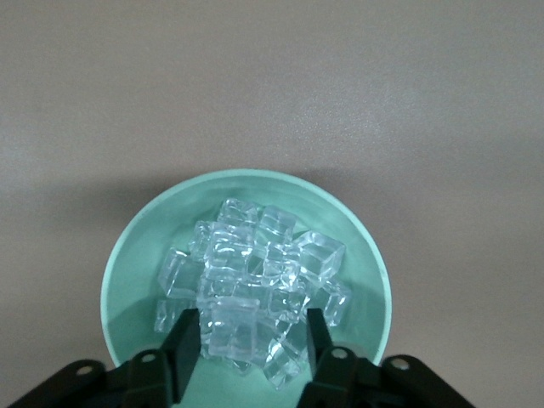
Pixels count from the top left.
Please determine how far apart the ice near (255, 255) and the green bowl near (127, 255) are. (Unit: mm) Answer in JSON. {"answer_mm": 65}
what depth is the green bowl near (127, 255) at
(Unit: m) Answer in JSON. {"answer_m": 0.156}
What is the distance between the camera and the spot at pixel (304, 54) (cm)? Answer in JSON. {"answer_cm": 18.9}
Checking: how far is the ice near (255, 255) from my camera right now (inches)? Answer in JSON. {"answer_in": 7.2}
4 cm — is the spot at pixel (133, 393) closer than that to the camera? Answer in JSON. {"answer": false}
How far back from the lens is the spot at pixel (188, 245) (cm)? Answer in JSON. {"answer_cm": 18.3}
